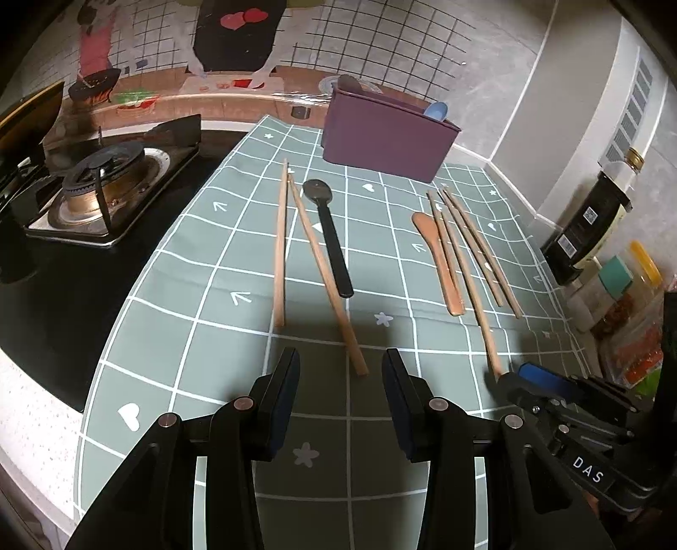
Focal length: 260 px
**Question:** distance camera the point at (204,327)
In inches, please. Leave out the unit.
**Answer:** 5.7

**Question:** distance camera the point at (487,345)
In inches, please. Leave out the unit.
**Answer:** 7.2

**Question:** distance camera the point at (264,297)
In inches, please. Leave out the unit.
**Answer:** 6.8

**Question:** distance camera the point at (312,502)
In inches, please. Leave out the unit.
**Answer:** 3.8

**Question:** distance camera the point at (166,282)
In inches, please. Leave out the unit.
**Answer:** 6.0

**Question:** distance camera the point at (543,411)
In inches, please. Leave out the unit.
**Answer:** 4.2

